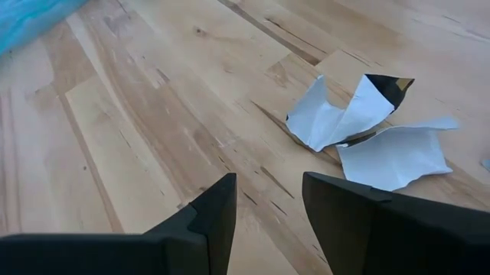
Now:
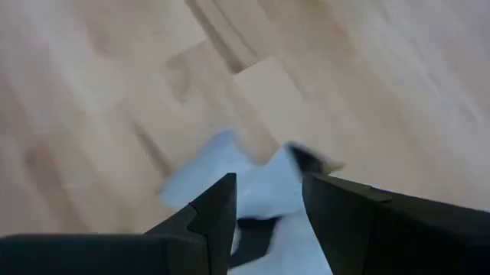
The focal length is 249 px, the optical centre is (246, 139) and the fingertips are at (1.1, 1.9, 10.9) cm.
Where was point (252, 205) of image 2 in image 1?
[352, 128]
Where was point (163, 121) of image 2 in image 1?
[274, 99]
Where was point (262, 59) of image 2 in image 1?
[331, 53]
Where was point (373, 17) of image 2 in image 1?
[402, 12]
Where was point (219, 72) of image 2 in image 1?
[304, 66]
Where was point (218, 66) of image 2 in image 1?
[302, 63]
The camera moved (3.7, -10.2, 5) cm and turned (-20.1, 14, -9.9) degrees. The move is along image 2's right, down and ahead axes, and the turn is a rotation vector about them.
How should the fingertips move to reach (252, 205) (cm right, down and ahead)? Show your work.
Match in image 1: (352, 128)
Lens distortion: small
Without the rotation = (352, 128) rotated by (20.1, -14, 9.9) degrees = (298, 53)
Parallax in y = 53 - 205 = -152 px
Pixels from centre = 53 - 139 = -86 px
Depth = (focal length * move down - pixels from centre * move ahead) / parallax = (249 * (-10.2) - (-86) * 5) / (-152) = (-2539.8 - (-430)) / (-152) = -2109.8 / (-152) = 13.9 cm
Right of the camera = (x - centre x) * depth / focal length = (252 - 246) * 13.9 / 249 = 0.3 cm
Down from the camera = (y - centre y) * depth / focal length = (205 - 139) * 13.9 / 249 = 3.7 cm
From the fingertips = (right, down, depth) - fingertips = (0.3, 3.7, 13.9) - (1.1, 1.9, 10.9) = (-0.8, 1.8, 3.0) cm
Between the fingers? no
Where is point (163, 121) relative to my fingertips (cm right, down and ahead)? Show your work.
Match in image 1: (274, 99)
Lens distortion: small
Without the rotation = (274, 99) rotated by (20.1, -14, 9.9) degrees = (228, 1)
Parallax in y = 1 - 121 = -120 px
Pixels from centre = 1 - 139 = -138 px
Depth = (focal length * move down - pixels from centre * move ahead) / parallax = (249 * (-10.2) - (-138) * 5) / (-120) = (-2539.8 - (-690)) / (-120) = -1849.8 / (-120) = 15.4 cm
Right of the camera = (x - centre x) * depth / focal length = (163 - 246) * 15.4 / 249 = -5.1 cm
Down from the camera = (y - centre y) * depth / focal length = (121 - 139) * 15.4 / 249 = -1.1 cm
From the fingertips = (right, down, depth) - fingertips = (-5.1, -1.1, 15.4) - (1.1, 1.9, 10.9) = (-6.2, -3.0, 4.5) cm
Between the fingers? no
